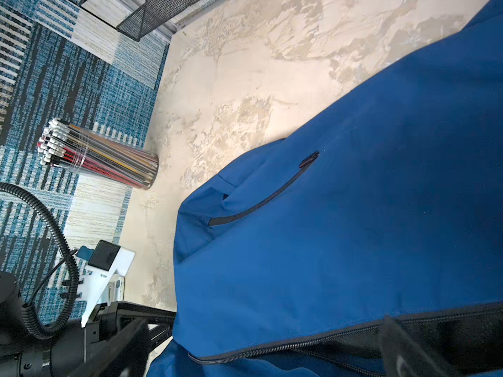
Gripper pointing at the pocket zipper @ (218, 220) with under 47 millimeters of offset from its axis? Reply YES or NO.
NO.

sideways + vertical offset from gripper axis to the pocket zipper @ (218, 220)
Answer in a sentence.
The alignment correction needed for the pocket zipper @ (218, 220) in the gripper's own frame is 59 millimeters to the left and 78 millimeters down.

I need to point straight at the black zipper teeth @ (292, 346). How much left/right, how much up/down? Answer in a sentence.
Move the gripper 23 millimeters to the right and 105 millimeters down.

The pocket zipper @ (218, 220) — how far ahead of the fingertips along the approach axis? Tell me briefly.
About 210 millimeters along the axis.

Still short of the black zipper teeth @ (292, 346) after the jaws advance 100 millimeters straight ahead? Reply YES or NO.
NO.

